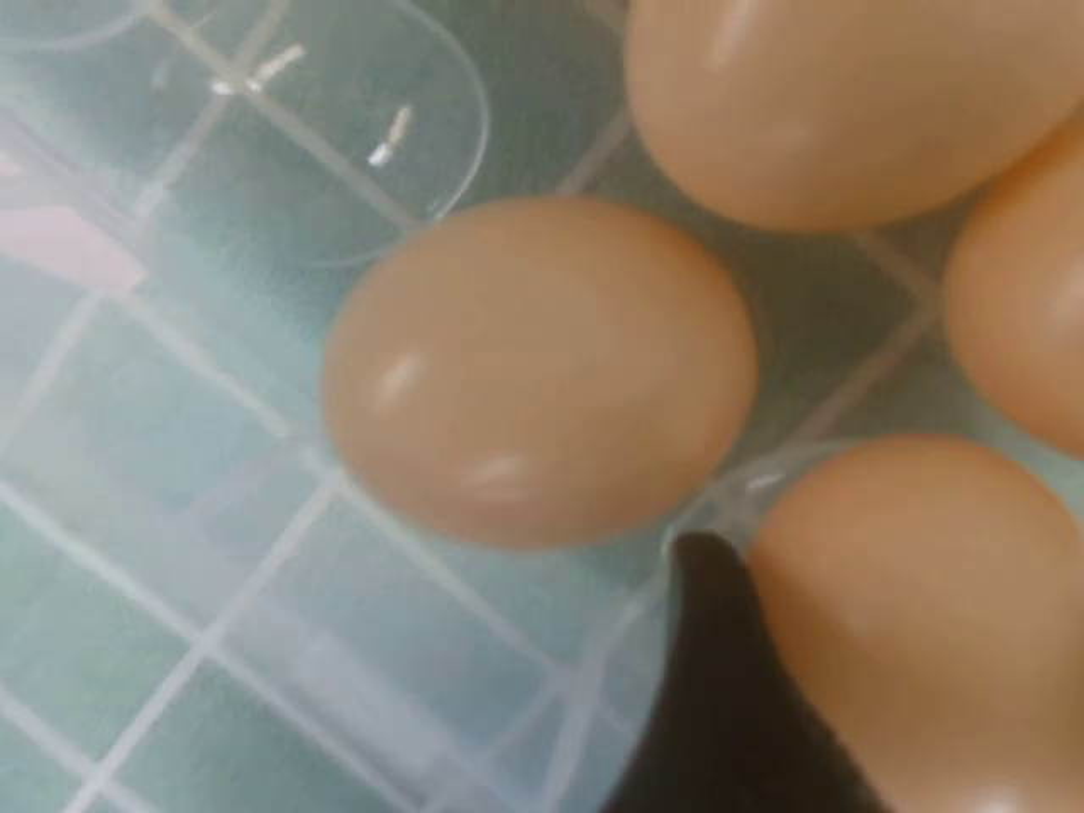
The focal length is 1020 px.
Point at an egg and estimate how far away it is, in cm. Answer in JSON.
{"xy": [539, 371], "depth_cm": 10.7}
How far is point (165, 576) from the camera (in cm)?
17.7
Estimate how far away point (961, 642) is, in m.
0.105
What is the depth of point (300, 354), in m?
0.159
